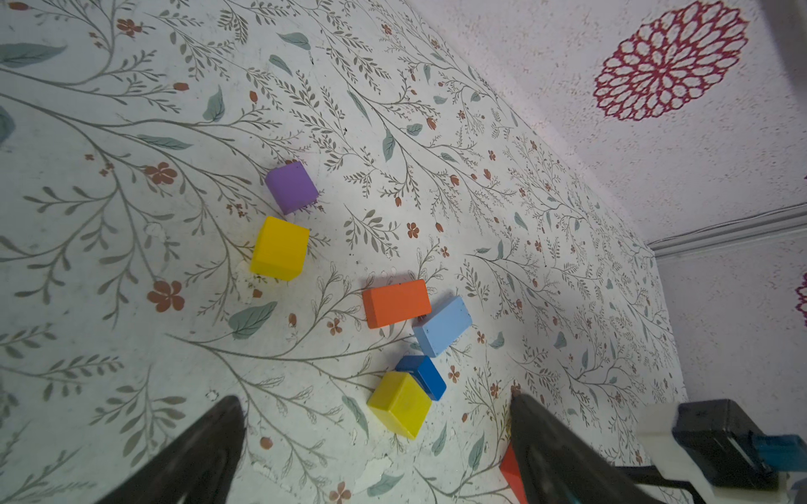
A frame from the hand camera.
Question: Which way would a fan aimed from the purple block at pixel (290,184) at the blue cube at pixel (416,364) push the air, right or left as seen by the camera?
Answer: right

Question: Poking the blue cube at pixel (416,364) so it drifts away from the purple block at pixel (290,184): left or right side, as the camera sees it?
Answer: left

